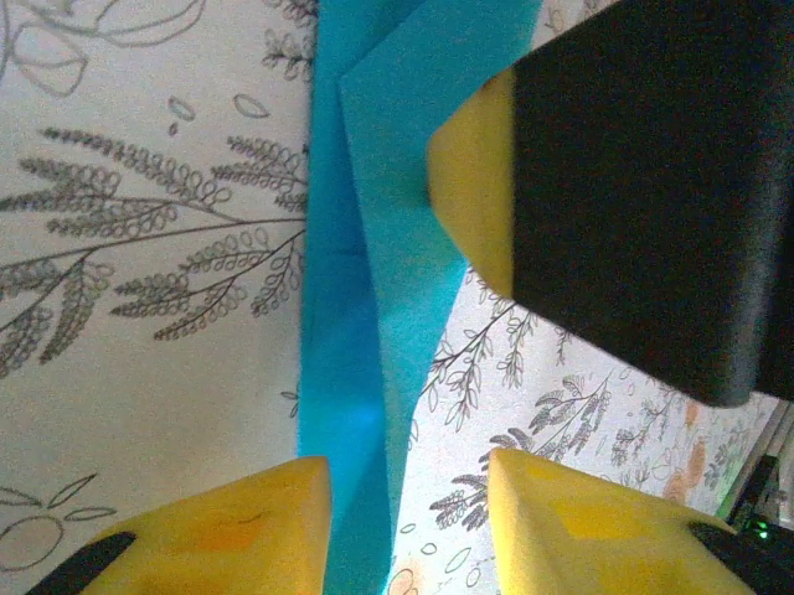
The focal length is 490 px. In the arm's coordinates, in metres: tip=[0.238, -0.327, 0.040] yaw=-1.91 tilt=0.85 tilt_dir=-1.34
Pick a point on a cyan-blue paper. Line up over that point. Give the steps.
Cyan-blue paper: at (385, 275)
Spot straight below the gripper: (340, 446)
Gap right in the image ≈ 0.012 m
Gap up in the image ≈ 0.039 m
Image right, in the arm's axes = (cos(yaw), sin(yaw)) = (cos(-1.91), sin(-1.91)) = (-0.333, -0.943)
Image up, in the arm's axes = (-sin(yaw), cos(yaw)) = (0.943, -0.333)
Move = gap right * image right + gap up * image up = 0.012 * (-0.333, -0.943) + 0.039 * (0.943, -0.333) = (0.033, -0.024) m
Goal = tip + move = (0.238, -0.327) + (0.033, -0.024) = (0.271, -0.351) m
Length of the move = sqrt(0.033^2 + (-0.024)^2) = 0.041 m
Lined up to begin with (within 0.02 m)? 0.041 >= 0.02, so no
